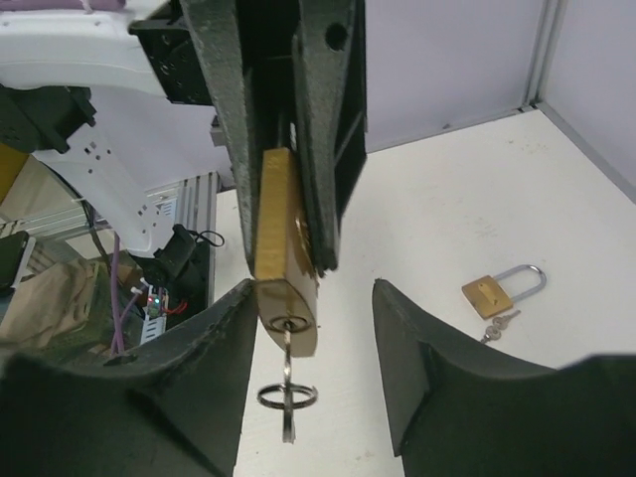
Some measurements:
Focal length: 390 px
(1) How far from the camera would you say the surface at <204, 30> is in cm? Use a full sentence.
Solution: The scene depth at the surface at <204, 30> is 13.7 cm.
(2) Are the camera and the surface at <42, 192> less than 500 cm apart?
Solution: Yep
(3) Could you tell me how far apart the surface at <432, 123> and the surface at <496, 36> really are in cm? Use a full sentence.
Solution: Taking depth into account, the surface at <432, 123> and the surface at <496, 36> are 20.7 cm apart.
(4) Which has the lower depth value, the surface at <46, 257> or the surface at <143, 245>? Use a full sentence.
Solution: Checking the surface at <46, 257> against the surface at <143, 245>, the one with less depth is the surface at <143, 245>.
(5) Q: distance between the surface at <143, 245> and the surface at <553, 335> in cm? Use a full sentence.
Solution: Going straight from the surface at <143, 245> to the surface at <553, 335> covers 56.9 cm.
(6) So is the surface at <496, 36> further from the camera than 36 cm, would you say?
Solution: Yep
(7) How far is it from the surface at <46, 257> over to the surface at <42, 192> in cm? Use a full sentence.
Solution: As the crow flies, the surface at <46, 257> to the surface at <42, 192> is 177.0 cm.
(8) Relative to the camera, is the surface at <553, 335> farther off than the surface at <432, 123>?
Solution: Nope
